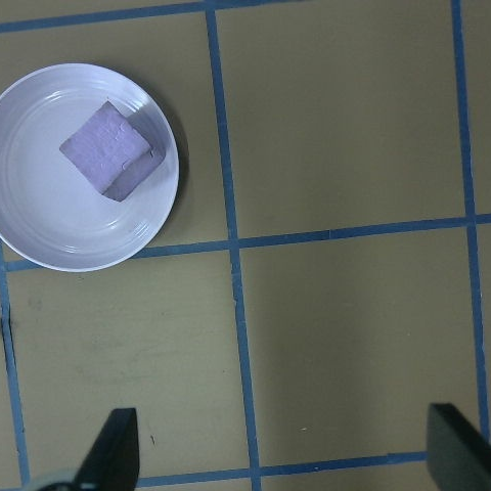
Query: Let's figure out how wide the light purple block @ (x=113, y=155) is. Give it in cm. Format: JSON
Result: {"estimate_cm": 7.0}
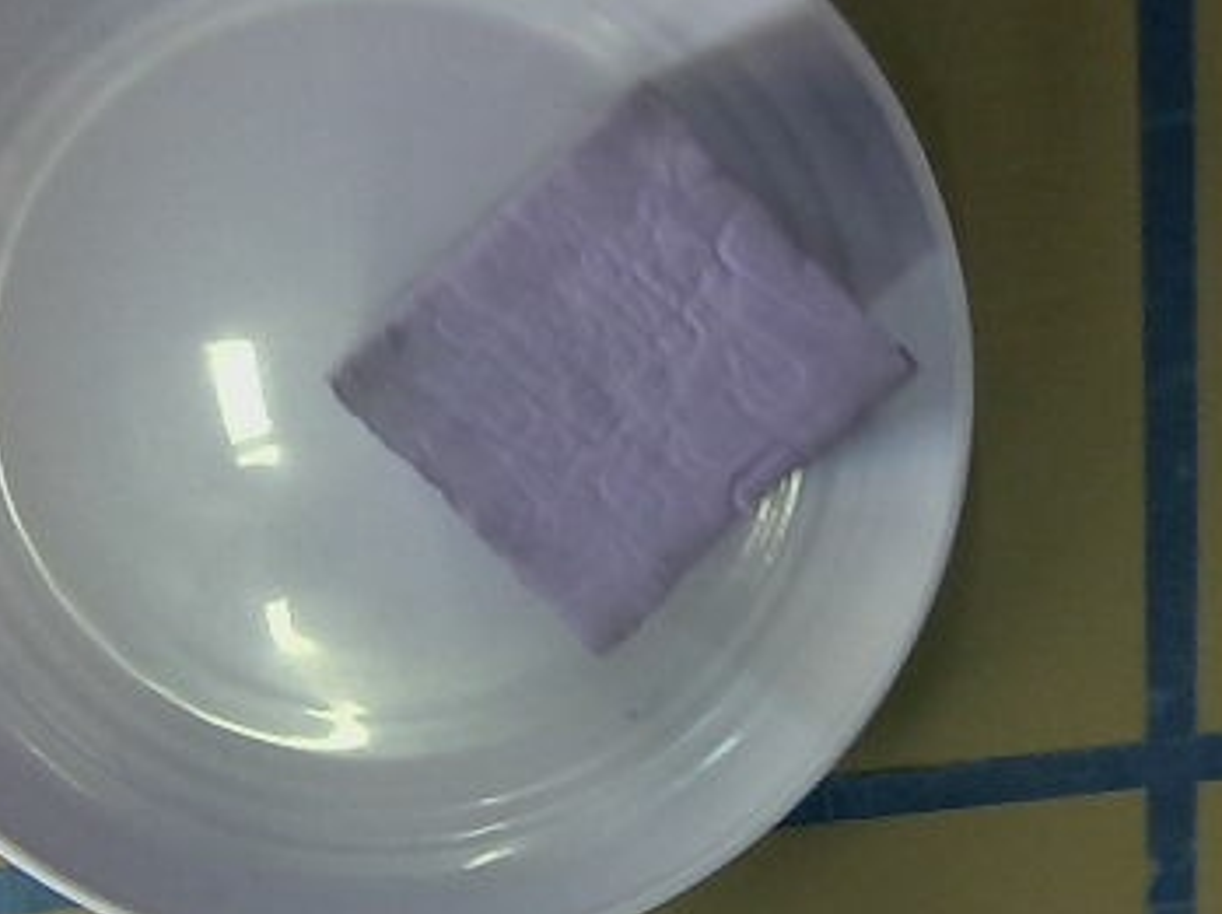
Query: Let's figure out how wide the purple block is. Give it in cm. Format: JSON
Result: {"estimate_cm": 6.0}
